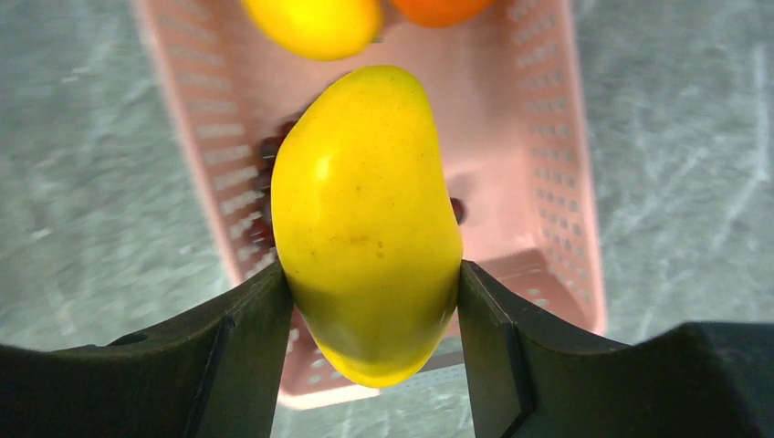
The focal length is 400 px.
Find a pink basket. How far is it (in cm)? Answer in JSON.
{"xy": [549, 137], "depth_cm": 24.4}
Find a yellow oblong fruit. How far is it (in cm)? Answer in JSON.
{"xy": [365, 219], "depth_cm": 10.7}
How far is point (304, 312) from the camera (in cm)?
13.1
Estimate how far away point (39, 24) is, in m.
0.270
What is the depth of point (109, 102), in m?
0.283
